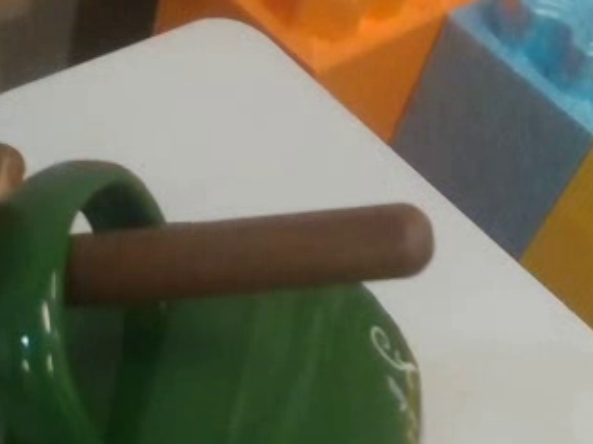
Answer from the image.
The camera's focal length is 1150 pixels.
The actual length of the wooden peg @ <364, 244> is close to five centimetres.
The wooden peg @ <364, 244> lies at roughly fourteen centimetres from the camera.
